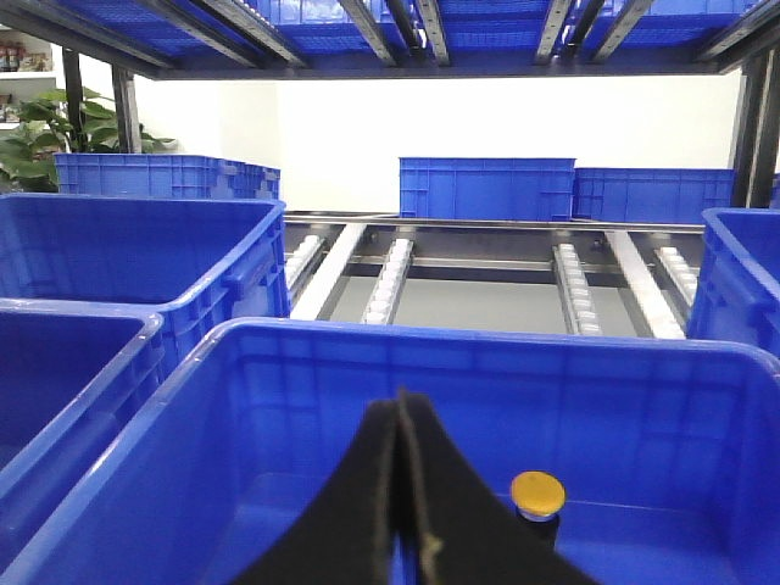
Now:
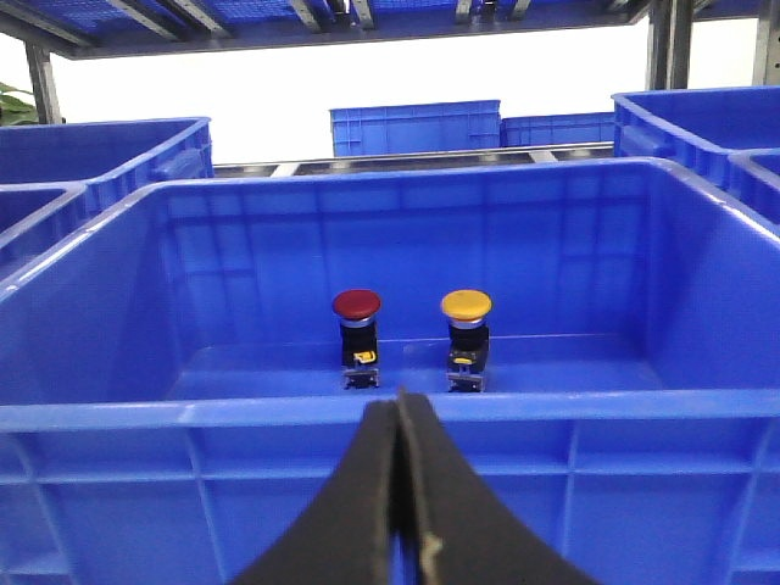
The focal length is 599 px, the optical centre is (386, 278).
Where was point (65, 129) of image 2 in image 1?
[146, 203]
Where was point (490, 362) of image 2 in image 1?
[559, 539]
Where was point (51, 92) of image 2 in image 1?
[133, 111]
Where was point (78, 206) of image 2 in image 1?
[153, 340]
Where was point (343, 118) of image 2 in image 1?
[412, 167]
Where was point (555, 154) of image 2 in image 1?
[632, 236]
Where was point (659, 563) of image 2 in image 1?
out of view
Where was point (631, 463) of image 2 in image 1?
out of view
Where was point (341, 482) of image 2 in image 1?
on the gripper
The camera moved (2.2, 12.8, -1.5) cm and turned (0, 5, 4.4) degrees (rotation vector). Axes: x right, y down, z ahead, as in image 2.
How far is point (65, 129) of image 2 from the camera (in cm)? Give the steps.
In image 1: (146, 203)
Lens distortion: small
With the camera's turn undone = (146, 203) rotated by (0, -5, -4.4) degrees = (78, 221)
Parallax in y = 221 − 129 = 92 px
Pixels from centre = 221 − 278 = -57 px
Depth = (focal length × move down − pixels from centre × move ahead) / parallax = (599 × 12.8 − (-57) × (-1.5)) / 92 = (7667.2 − 85.5) / 92 = 7581.7 / 92 = 82.4 cm
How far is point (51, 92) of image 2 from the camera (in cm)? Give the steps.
In image 1: (133, 111)
Lens distortion: small
With the camera's turn undone = (133, 111) rotated by (0, -5, -4.4) degrees = (56, 127)
Parallax in y = 127 − 92 = 35 px
Pixels from centre = 127 − 278 = -151 px
Depth = (focal length × move down − pixels from centre × move ahead) / parallax = (599 × 12.8 − (-151) × (-1.5)) / 35 = (7667.2 − 226.5) / 35 = 7440.7 / 35 = 212.6 cm
